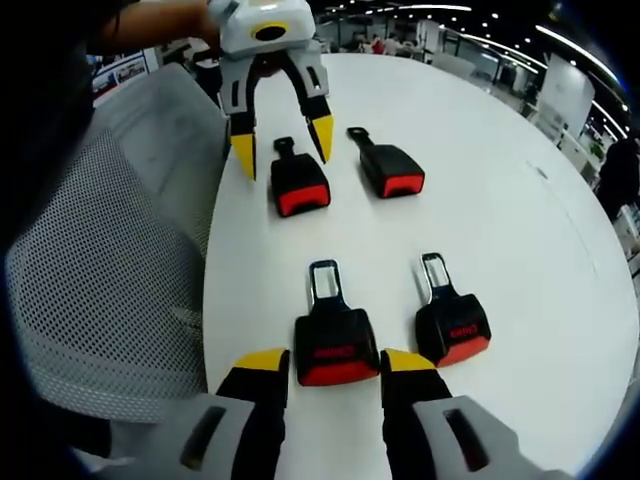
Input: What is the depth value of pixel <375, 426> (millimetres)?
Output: Roughly 110 mm from the viewpoint.
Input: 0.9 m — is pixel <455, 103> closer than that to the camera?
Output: Yes
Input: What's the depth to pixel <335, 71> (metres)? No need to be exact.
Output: It's roughly 0.57 m from the lens.
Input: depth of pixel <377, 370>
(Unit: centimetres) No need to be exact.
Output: Around 11 cm.
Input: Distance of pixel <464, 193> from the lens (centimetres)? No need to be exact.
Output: Estimated at 22 cm.
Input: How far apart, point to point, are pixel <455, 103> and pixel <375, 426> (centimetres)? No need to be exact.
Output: Roughly 73 cm in a straight line.
